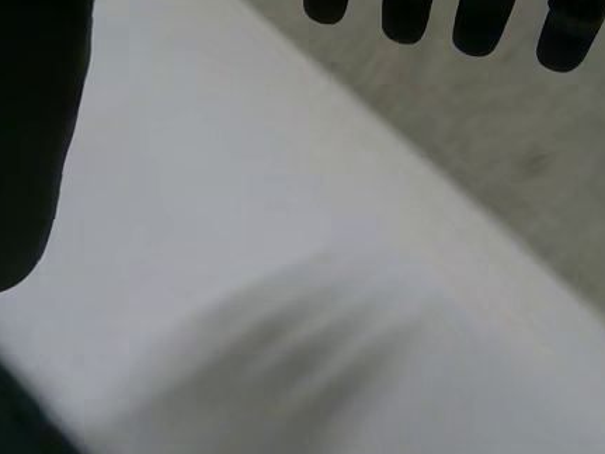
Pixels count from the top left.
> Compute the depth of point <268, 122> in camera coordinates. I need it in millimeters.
501 millimeters.
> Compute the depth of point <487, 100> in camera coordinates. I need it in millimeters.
568 millimeters.
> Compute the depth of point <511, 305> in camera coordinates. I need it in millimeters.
479 millimeters.
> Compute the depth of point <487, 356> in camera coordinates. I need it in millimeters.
405 millimeters.
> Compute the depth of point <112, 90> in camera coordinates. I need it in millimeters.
420 millimeters.
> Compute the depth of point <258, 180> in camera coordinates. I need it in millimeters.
425 millimeters.
